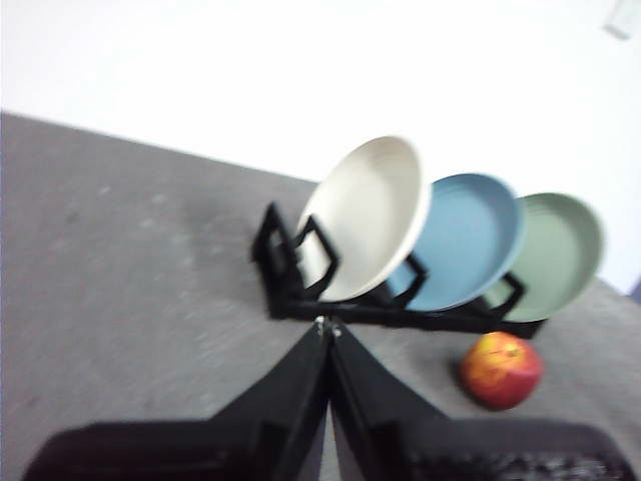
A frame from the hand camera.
**Question:** How far is the spot at pixel column 3, row 235 from where the picture was taken? No need to be exact. Use a full sentence.
**Answer:** The z-distance from the camera to the spot at pixel column 3, row 235 is 425 mm.

**Question:** Judging from the image, how far is the spot at pixel column 356, row 48 from the spot at pixel column 3, row 235? No need to be exact. Use a full sentence.
**Answer:** Measured point to point, the spot at pixel column 356, row 48 and the spot at pixel column 3, row 235 are 606 mm apart.

**Question:** Which has the larger distance to the camera, the spot at pixel column 30, row 208 or the spot at pixel column 394, row 120? Use a full sentence.
**Answer:** Of the spot at pixel column 30, row 208 and the spot at pixel column 394, row 120, the one with the larger depth is the spot at pixel column 394, row 120.

**Question:** Which is farther away in this picture, the spot at pixel column 8, row 177 or the spot at pixel column 356, row 48? Use a full sentence.
**Answer:** Of the spot at pixel column 8, row 177 and the spot at pixel column 356, row 48, the more distant from the viewpoint is the spot at pixel column 356, row 48.

**Question:** How far does the spot at pixel column 78, row 142 lie from the point of view of this shot? No need to be exact. Use a full sentence.
**Answer:** The distance between the camera and the spot at pixel column 78, row 142 comes out to 657 mm.

